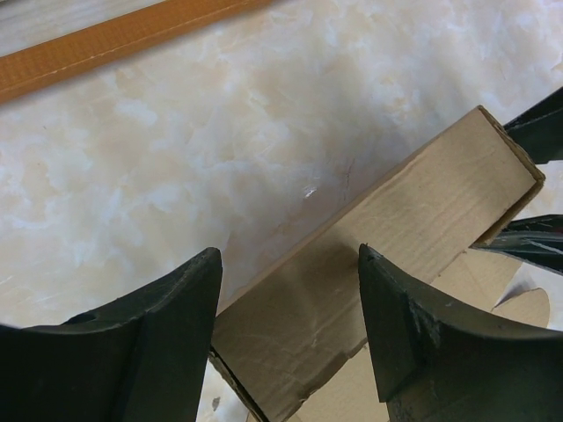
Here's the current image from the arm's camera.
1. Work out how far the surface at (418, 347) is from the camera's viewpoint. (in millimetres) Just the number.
78
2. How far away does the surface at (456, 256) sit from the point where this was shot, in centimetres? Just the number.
15.9
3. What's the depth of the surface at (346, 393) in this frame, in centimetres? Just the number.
23.8
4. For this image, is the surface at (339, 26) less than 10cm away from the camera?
Nope
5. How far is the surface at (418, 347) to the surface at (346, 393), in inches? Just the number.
7.4
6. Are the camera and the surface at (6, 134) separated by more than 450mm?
Nope
